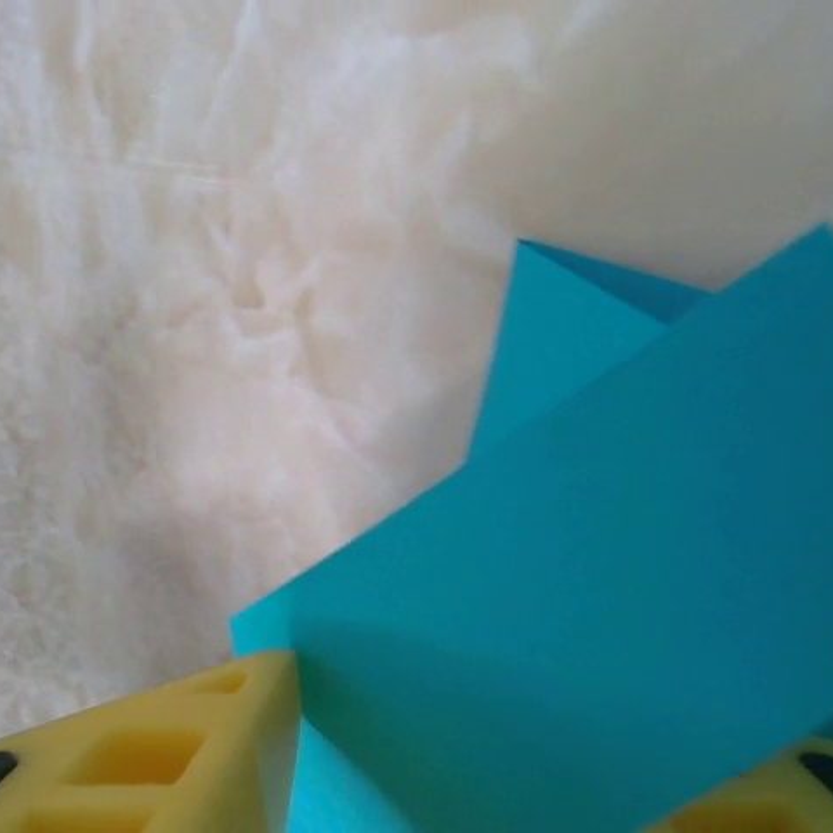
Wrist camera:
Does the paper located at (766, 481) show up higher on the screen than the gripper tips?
Yes.
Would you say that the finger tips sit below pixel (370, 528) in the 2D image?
Yes.
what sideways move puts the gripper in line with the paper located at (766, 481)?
That's 0.029 metres right.
